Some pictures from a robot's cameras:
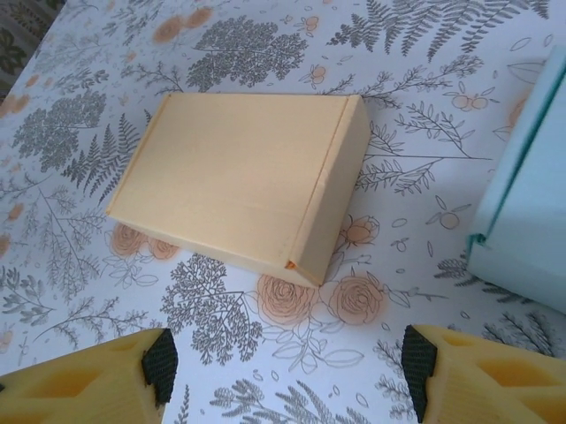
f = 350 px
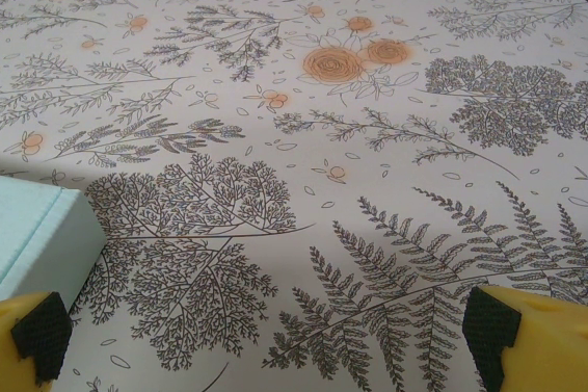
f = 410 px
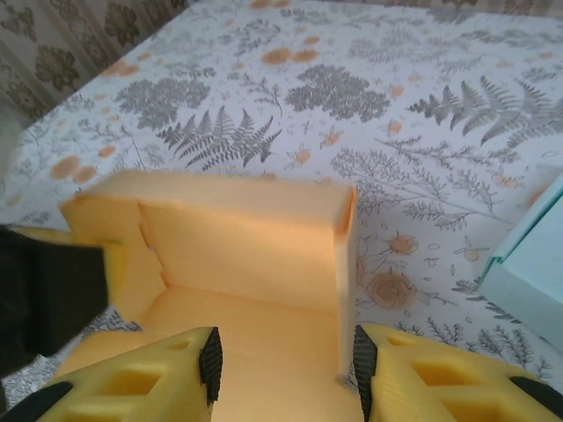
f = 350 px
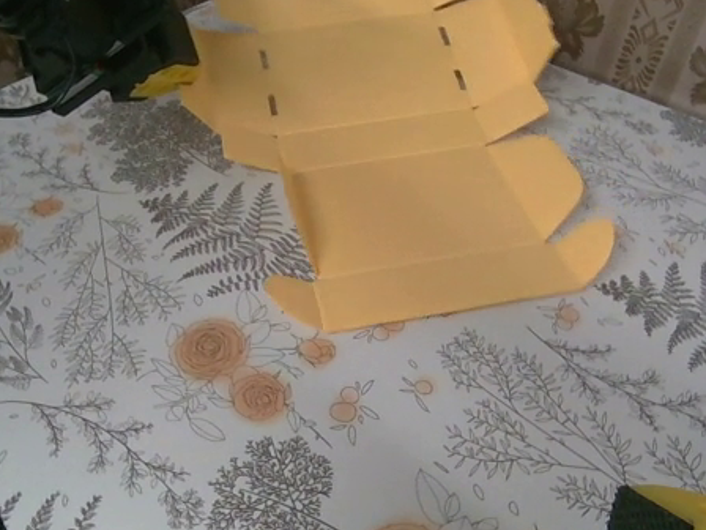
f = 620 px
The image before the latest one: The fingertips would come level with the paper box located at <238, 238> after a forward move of 4.1 inches.
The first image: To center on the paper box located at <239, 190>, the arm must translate left.
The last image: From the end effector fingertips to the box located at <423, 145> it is 14.8 inches.
